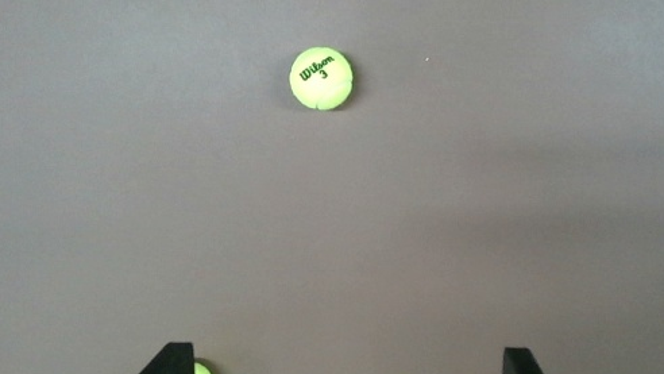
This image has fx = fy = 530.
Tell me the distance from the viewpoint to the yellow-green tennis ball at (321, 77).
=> Measured from the camera, the yellow-green tennis ball at (321, 77) is 55.5cm away.
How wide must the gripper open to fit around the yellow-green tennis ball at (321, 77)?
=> From the image, the width of the yellow-green tennis ball at (321, 77) is estimated at 6.7cm.
